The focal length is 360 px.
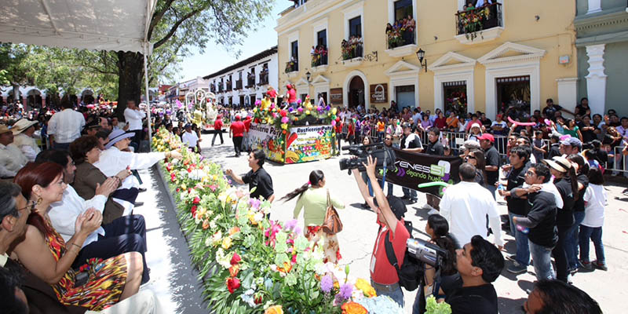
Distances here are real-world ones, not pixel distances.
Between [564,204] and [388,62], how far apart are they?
1439 centimetres

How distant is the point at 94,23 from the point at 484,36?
11.9 meters

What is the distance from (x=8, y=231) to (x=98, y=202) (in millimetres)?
1174

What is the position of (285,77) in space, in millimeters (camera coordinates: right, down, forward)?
(-2062, -5733, 25609)

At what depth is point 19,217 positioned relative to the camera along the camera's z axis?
209 cm

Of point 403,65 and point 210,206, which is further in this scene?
point 403,65

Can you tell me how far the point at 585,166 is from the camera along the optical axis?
13.6 feet

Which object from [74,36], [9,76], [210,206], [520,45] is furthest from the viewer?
[9,76]

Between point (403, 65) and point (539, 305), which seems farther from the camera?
point (403, 65)

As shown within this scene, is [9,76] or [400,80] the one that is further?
[9,76]

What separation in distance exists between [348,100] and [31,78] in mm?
34823

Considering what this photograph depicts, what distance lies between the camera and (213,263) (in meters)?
2.94

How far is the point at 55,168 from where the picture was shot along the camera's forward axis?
2.71 metres

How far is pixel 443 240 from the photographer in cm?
265

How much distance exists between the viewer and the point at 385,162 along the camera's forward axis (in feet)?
10.3

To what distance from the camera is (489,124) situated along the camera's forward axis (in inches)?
475

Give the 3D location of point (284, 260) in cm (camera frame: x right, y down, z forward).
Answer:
(-18, 64, 221)

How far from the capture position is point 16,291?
149 cm

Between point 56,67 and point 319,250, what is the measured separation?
103 feet

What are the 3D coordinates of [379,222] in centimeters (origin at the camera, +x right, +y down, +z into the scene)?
(52, 52, 284)

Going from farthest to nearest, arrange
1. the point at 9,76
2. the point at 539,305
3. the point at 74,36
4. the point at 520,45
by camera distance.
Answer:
the point at 9,76 > the point at 520,45 > the point at 74,36 > the point at 539,305

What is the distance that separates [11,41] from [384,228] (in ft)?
29.5

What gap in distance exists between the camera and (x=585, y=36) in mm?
10242
